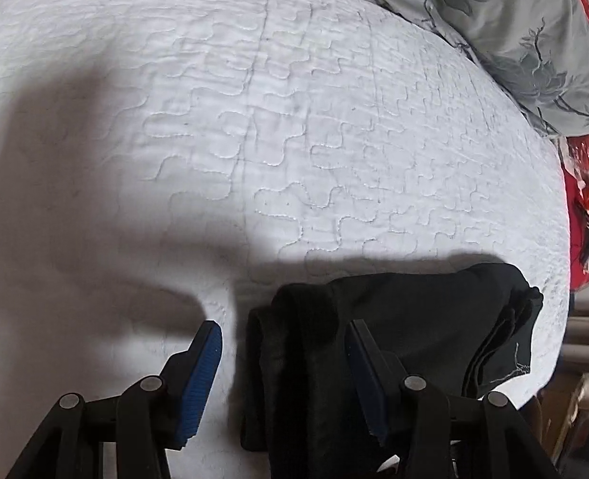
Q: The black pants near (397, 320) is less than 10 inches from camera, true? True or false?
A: true
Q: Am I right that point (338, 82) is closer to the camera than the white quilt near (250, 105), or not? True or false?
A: false
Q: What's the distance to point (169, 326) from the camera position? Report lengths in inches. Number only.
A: 5
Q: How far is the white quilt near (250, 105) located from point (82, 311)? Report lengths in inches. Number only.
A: 5
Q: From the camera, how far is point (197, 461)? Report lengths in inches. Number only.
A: 5
